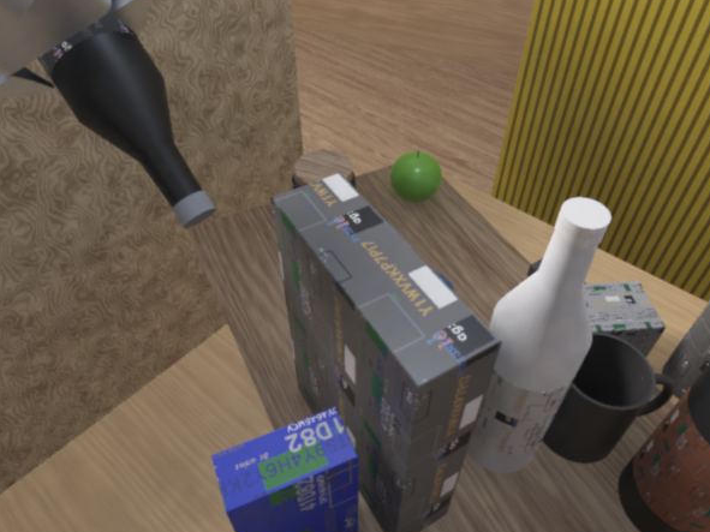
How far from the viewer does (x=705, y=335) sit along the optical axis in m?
0.53

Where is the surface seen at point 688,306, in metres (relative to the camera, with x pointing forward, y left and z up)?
(0.679, -0.418, -0.051)

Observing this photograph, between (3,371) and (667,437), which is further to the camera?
(3,371)

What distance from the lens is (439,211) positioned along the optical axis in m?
0.81

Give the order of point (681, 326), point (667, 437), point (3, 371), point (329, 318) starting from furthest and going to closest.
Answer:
point (3, 371), point (681, 326), point (667, 437), point (329, 318)

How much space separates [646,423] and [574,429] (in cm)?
12.1

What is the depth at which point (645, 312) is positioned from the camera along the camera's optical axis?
57.7 cm

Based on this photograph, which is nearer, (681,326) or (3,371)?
(681,326)

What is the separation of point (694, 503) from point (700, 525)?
0.03 m

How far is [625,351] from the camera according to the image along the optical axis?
51.7 cm

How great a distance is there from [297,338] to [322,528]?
0.16 meters

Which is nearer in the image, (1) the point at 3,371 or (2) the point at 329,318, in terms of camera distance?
(2) the point at 329,318

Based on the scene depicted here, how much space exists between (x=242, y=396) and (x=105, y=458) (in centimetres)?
14.3

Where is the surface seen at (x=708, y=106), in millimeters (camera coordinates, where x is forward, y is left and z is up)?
(798, -521, 236)

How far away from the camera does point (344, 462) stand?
37.2 cm

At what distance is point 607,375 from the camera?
0.55 metres

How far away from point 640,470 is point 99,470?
504mm

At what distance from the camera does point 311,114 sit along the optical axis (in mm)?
2647

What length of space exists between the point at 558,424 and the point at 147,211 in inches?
27.50

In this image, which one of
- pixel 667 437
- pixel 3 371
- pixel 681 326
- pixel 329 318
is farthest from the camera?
pixel 3 371

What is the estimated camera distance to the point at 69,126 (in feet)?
2.41

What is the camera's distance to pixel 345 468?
379 millimetres

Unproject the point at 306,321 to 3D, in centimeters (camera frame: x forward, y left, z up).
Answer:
(45.0, 3.9, -4.5)
